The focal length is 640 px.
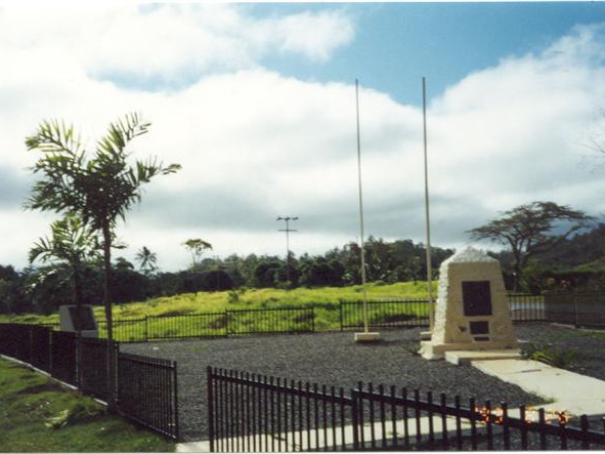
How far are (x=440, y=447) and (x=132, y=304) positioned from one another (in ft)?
113

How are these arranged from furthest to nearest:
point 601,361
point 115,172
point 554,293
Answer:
point 554,293 > point 601,361 > point 115,172

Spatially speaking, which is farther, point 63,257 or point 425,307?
point 425,307

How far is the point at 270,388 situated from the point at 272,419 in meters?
0.32

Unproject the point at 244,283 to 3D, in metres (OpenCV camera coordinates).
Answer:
(-5.89, 5.69, 64.69)

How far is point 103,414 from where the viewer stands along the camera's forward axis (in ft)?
35.1

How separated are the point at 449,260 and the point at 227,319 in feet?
49.5

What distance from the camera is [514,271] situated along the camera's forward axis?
2233 inches

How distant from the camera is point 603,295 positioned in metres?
21.9

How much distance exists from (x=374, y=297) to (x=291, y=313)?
9836 millimetres

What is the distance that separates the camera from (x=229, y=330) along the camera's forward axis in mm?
27919

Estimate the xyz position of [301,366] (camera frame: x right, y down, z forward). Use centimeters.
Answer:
(-3, 330, 1520)

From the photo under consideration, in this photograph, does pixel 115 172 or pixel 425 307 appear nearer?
pixel 115 172

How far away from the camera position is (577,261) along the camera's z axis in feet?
197

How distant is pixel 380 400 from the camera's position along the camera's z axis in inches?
195

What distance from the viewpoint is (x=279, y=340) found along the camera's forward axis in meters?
22.6

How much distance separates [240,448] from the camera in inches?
288

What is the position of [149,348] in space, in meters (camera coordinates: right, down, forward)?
(-5.21, 4.16, 21.86)

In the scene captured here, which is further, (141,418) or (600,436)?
(141,418)

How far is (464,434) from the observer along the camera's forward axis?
7239 millimetres

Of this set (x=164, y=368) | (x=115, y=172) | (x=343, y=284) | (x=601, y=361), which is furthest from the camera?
(x=343, y=284)

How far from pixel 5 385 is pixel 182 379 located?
438 centimetres

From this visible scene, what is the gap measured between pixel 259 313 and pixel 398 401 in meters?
26.1
